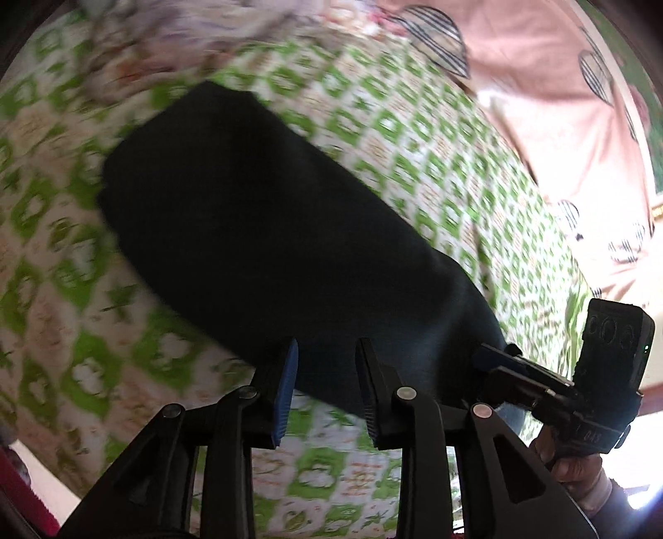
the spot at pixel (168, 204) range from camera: 0.11 m
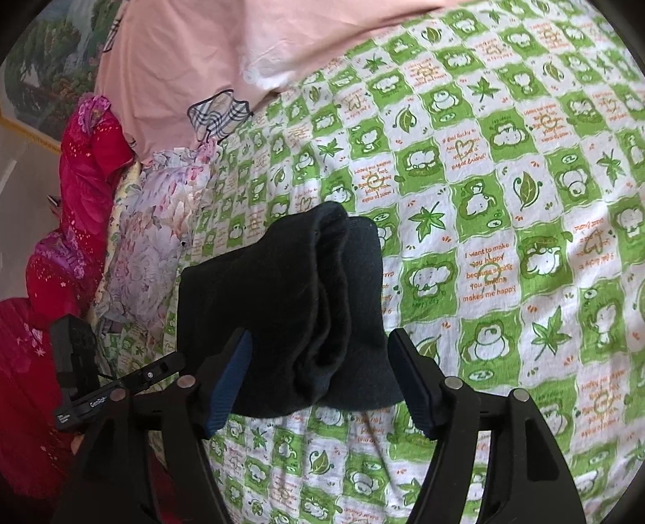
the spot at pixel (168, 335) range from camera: 0.38 m
